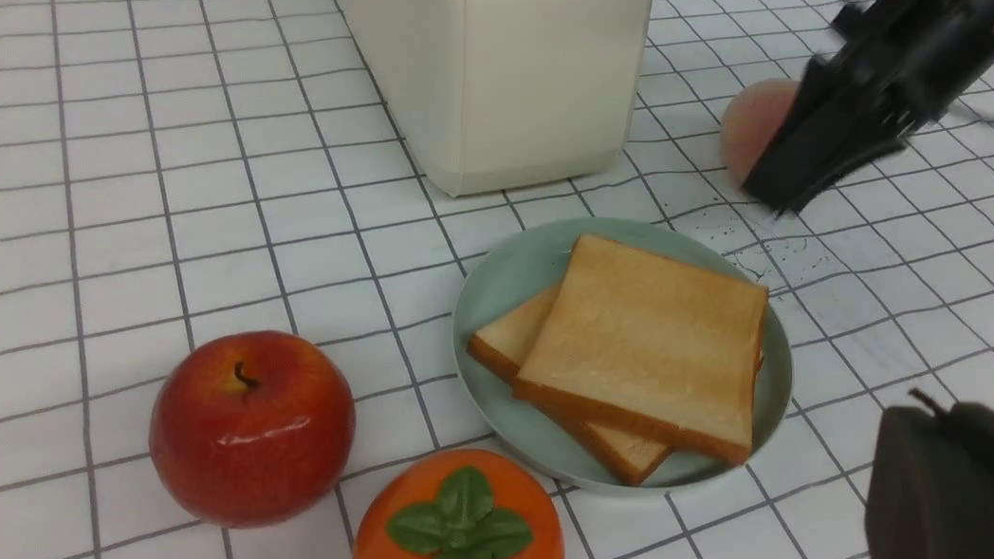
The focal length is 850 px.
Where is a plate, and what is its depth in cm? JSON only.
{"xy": [523, 267], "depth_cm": 50.1}
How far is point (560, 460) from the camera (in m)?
0.416
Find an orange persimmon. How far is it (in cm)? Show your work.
Location: (438, 485)
Edge pixels: (365, 515), (557, 515)
Apparent span = 557 - 365 = 192 px
Real span: about 7.4 cm
Distance from the camera = focal length * real span / apparent span = 850 * 7.4 / 192 = 32.8 cm
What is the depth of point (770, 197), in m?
0.416
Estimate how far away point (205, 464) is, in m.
0.324
